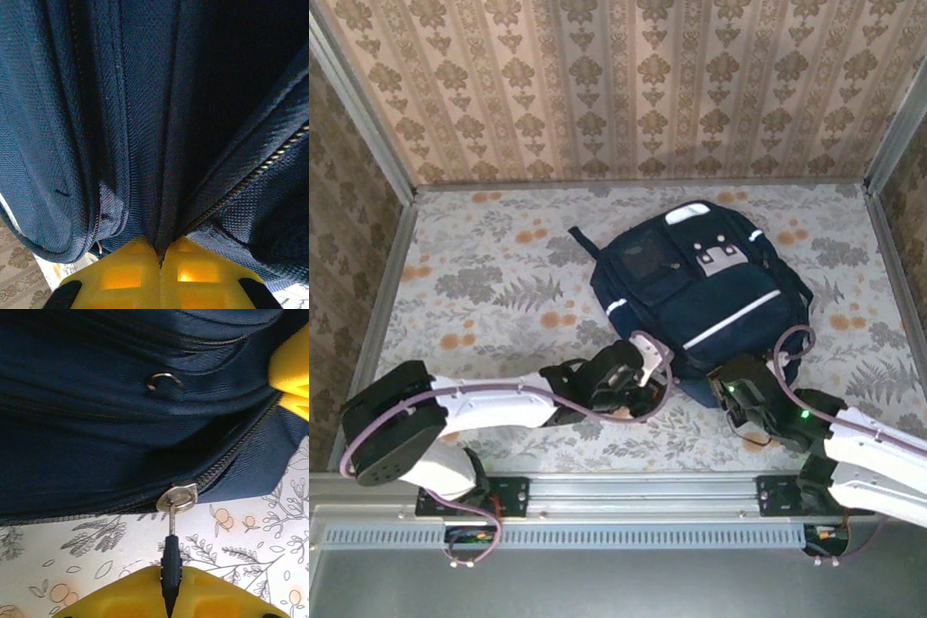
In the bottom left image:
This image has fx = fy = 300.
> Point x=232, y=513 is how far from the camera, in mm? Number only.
184
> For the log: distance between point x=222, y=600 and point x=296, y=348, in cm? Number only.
8.3
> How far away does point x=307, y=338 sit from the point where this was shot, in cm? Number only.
9.5
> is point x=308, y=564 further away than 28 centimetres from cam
no
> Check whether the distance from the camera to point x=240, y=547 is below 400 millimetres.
yes
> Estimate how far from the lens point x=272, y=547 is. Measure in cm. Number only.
18.5
